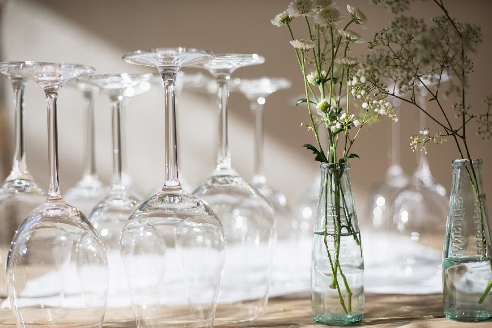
Find the depth of the spot at pixel column 324, row 264. In millimeters, please.
692
How much distance lies between the spot at pixel column 66, row 236 and the clear glass goblet seen at column 239, row 215, point to point? In millimeters, please.
160
I need the actual distance from the clear glass bottle vase seen at column 336, row 251 to the bottle mouth opening seen at column 467, row 162, not the on-screen one. In millimeters, please.
128
Along the viewing direction, how far away is the bottle mouth opening seen at column 467, row 162? In millimeters, please.
695
how far away is the spot at pixel column 84, row 231 from the camera in this shot
In millimeters, please.
653
Is the gap between the camera and the clear glass bottle vase seen at column 336, row 251 smaller than 400 millimetres?
nope
